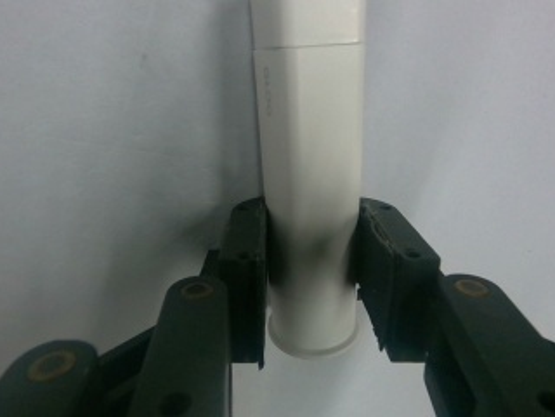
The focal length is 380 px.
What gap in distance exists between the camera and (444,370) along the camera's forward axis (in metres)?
0.06

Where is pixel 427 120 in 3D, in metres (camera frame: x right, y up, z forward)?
(0.047, 0.027, 0.117)

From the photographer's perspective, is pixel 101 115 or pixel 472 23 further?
pixel 472 23

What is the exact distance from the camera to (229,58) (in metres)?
0.09

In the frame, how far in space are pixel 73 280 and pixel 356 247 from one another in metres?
0.07

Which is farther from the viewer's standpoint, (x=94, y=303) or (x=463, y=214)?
(x=463, y=214)

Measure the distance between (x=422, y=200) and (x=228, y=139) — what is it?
7.2cm

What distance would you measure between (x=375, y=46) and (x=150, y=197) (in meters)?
0.07

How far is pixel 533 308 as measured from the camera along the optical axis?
0.19 meters

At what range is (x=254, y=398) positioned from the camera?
0.437 ft

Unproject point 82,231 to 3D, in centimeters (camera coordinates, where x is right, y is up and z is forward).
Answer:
(-4.7, -0.6, 9.0)

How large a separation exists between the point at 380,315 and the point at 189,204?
54mm

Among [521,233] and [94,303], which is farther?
[521,233]

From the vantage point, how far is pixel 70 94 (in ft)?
0.26

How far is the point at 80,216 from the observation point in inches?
3.49

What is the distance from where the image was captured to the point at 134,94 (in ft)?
0.27

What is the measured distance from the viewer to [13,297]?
0.09m
